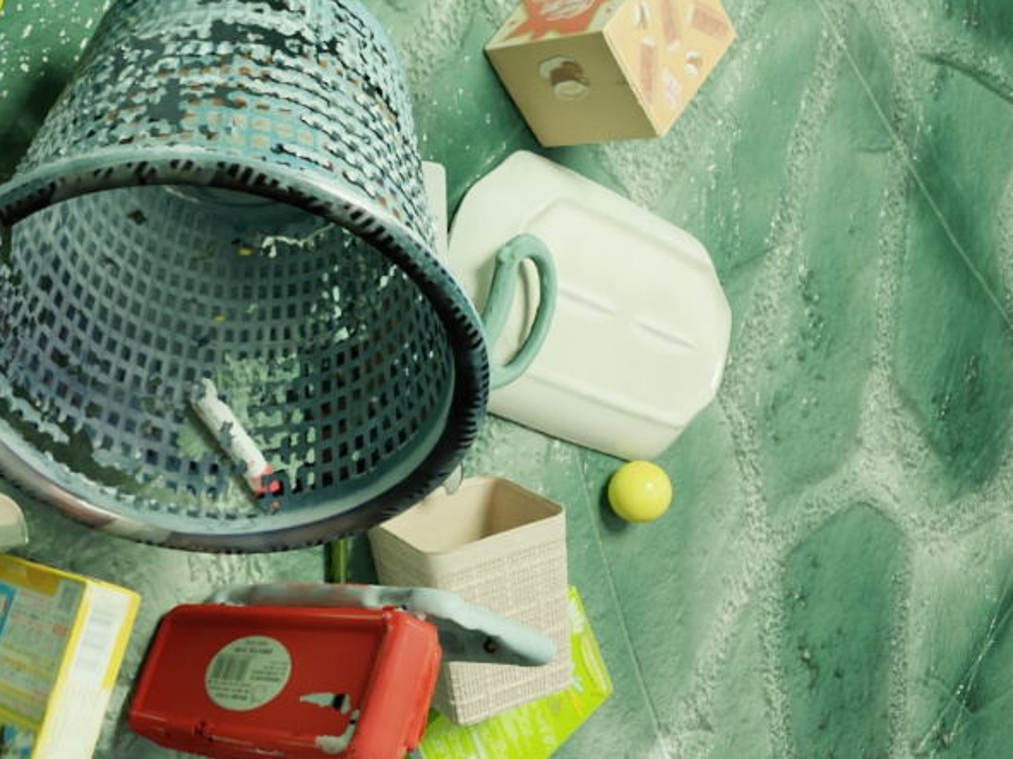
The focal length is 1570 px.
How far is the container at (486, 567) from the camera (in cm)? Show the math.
Endpoints: (468, 479), (468, 724)
Real size ≈ 13.8 cm
Size in the image = 724 - 479 = 245 px
Distance from the camera = focal length * real size / size in the image = 1570 * 13.8 / 245 = 88.4 cm
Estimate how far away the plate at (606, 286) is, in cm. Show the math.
Endpoints: (584, 177), (586, 448)
Real size ≈ 16.9 cm
Size in the image = sqrt((586 - 584)^2 + (448 - 177)^2) = 271 px
Distance from the camera = focal length * real size / size in the image = 1570 * 16.9 / 271 = 97.9 cm
